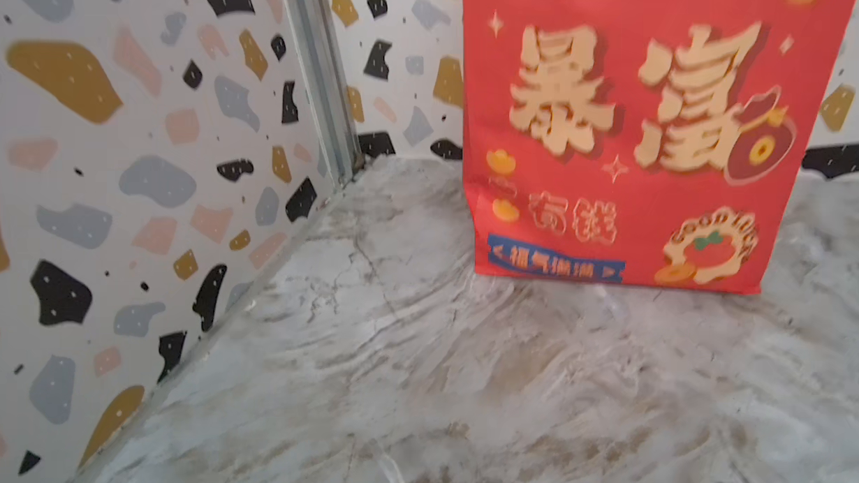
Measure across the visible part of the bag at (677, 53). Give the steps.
Physical size ≈ 19.6 cm
Opposite edges: (465, 53), (837, 53)
Size in pixels = 837 − 465 = 372 px
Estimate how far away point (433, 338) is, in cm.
31.4
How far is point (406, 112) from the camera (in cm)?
54.4
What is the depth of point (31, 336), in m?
0.280
